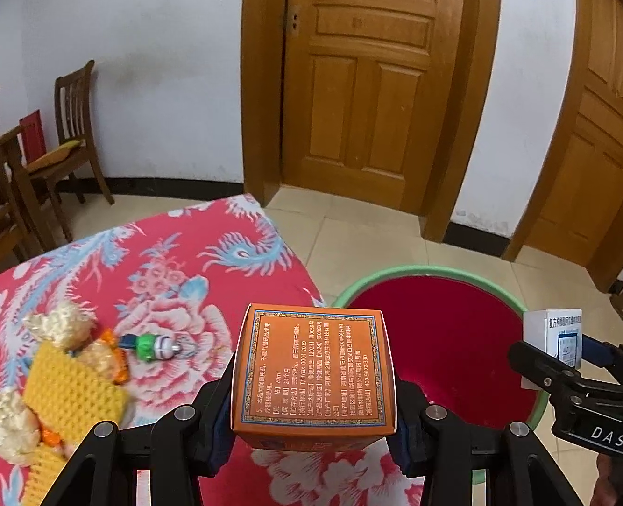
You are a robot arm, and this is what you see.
What depth would a depth sensor at the camera report for pixel (260,251)?
1. 61.6cm
2. 30.5cm
Answer:
2.
How much distance separates the camera from pixel (407,499)?
1. 12.3cm
2. 6.1cm
3. 3.0cm
Answer:
1.
distance camera pixel (183,413)
1. 27.2cm
2. 3.3cm
3. 6.7cm
4. 13.5cm
Answer:
3.
In this picture, how far from the camera is pixel (372,321)?
1. 4.4cm
2. 20.2cm
3. 9.4cm
Answer:
3.
Distance of pixel (206,245) from the lens?
1. 113.8cm
2. 59.3cm
3. 16.1cm
4. 30.9cm
Answer:
4.
Report the depth value at pixel (130,122).
1. 266.5cm
2. 58.7cm
3. 27.5cm
4. 125.1cm
Answer:
4.
Measure the straight-line distance from pixel (130,122) to pixel (407,499).
1. 178.6cm
2. 42.3cm
3. 110.5cm
4. 68.4cm
Answer:
1.
How far does pixel (389,142) lie from the point of view of this shot?
1. 234.9cm
2. 73.5cm
3. 41.1cm
4. 131.4cm
Answer:
4.
